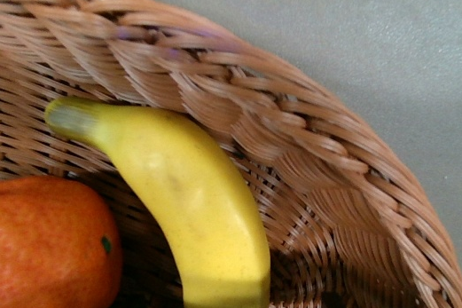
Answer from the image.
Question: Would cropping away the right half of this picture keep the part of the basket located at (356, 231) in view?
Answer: no

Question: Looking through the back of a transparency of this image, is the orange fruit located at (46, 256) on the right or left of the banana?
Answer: right

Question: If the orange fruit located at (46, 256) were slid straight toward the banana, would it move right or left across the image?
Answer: right

